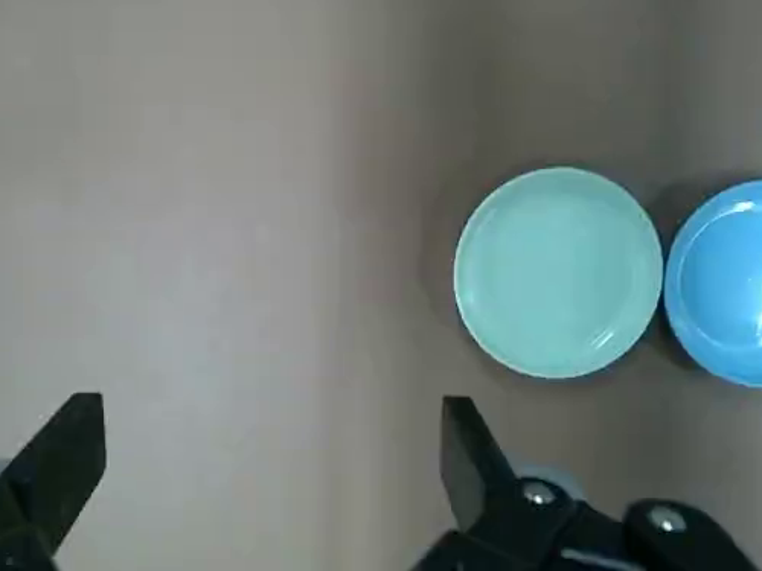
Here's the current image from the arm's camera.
Quick one: is the green plate at (558,273) under 33 centimeters wide? True or false?
true

